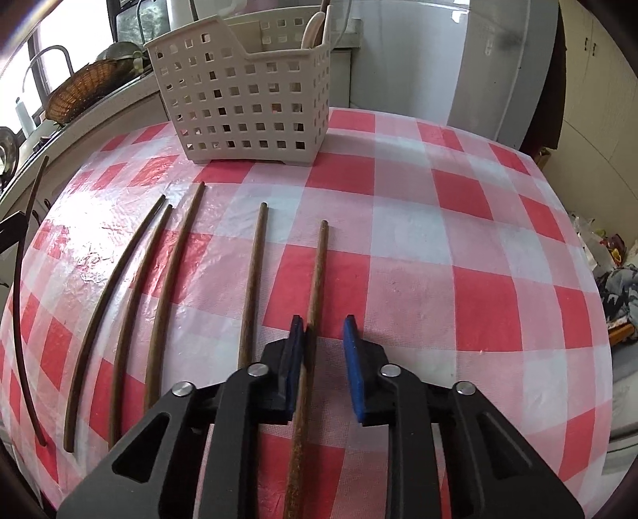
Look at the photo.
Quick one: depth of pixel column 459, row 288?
0.141 m.
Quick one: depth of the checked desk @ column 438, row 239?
0.163 m.
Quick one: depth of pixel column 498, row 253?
0.156 m.
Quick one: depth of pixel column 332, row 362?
0.120 m.
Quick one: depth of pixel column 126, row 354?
0.117 m.
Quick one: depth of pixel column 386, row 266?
0.151 m.
